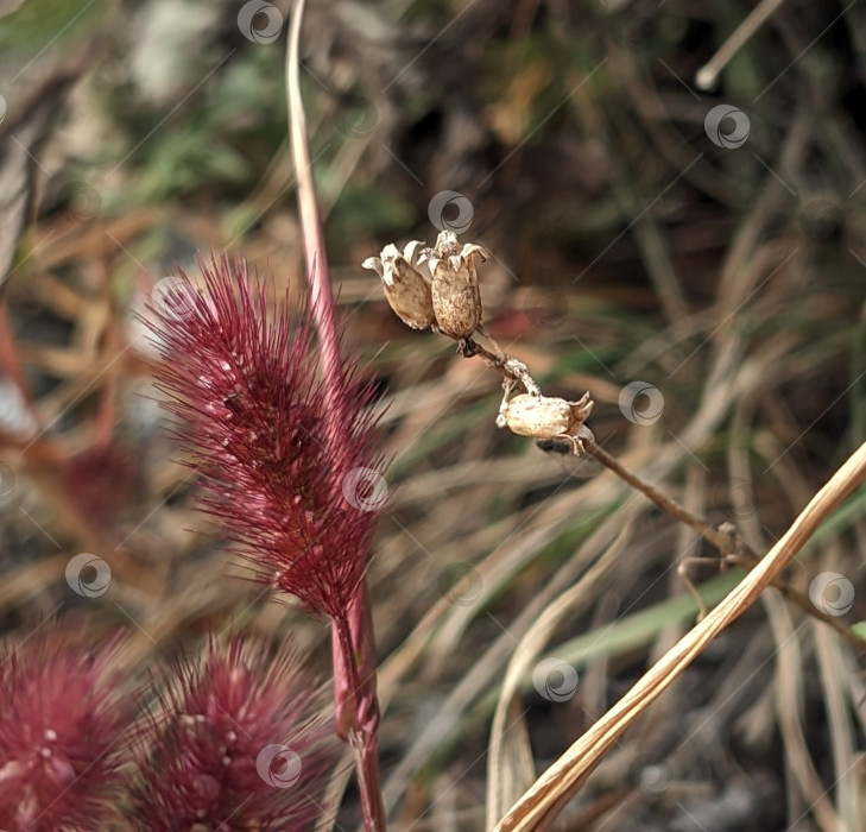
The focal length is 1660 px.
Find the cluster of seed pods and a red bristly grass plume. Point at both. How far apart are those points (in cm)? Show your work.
Cluster of seed pods: pixel (459, 319), depth: about 16.5 cm
Red bristly grass plume: pixel (282, 467), depth: about 16.4 cm
Difference in the image plane: about 2.3 cm
Depth difference = 16.5 - 16.4 = 0.1 cm
Distance = sqrt(difference in the image plane^2 + depth difference^2) = sqrt(2.3^2 + 0.1^2) = 2.3 cm
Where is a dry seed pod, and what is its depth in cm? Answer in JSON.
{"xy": [455, 285], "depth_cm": 16.4}
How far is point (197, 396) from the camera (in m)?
0.164
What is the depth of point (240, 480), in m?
0.166
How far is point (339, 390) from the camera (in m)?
0.168
